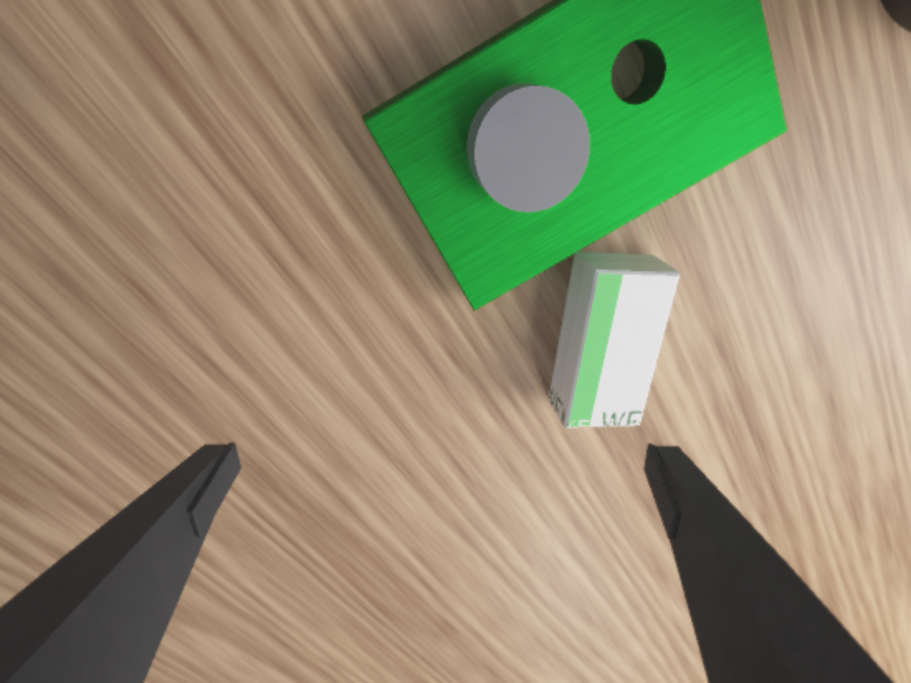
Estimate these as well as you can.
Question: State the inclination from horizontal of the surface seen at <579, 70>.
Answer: 0 deg

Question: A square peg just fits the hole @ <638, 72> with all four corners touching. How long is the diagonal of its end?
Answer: 1.4 cm

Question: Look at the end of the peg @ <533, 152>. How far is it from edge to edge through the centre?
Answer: 2.7 cm

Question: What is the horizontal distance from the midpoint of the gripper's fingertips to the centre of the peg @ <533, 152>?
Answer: 6.3 cm

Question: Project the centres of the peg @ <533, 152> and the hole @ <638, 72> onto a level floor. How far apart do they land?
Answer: 3.2 cm

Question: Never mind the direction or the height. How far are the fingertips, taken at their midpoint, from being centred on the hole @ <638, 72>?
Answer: 9.2 cm

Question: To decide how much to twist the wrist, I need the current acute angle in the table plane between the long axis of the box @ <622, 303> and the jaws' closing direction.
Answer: 84 deg

